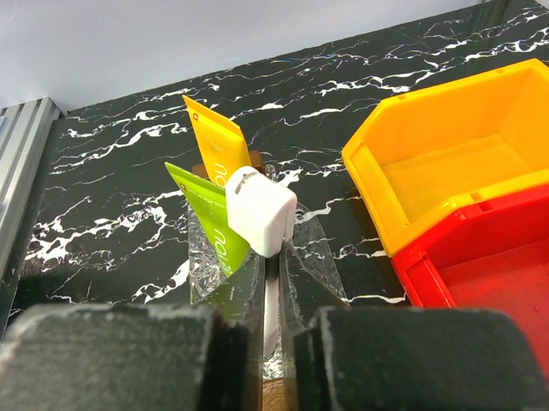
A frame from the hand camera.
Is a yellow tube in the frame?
Yes

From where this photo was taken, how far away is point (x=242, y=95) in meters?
0.456 meters

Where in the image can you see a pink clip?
This photo doesn't show any pink clip.

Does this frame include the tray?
Yes

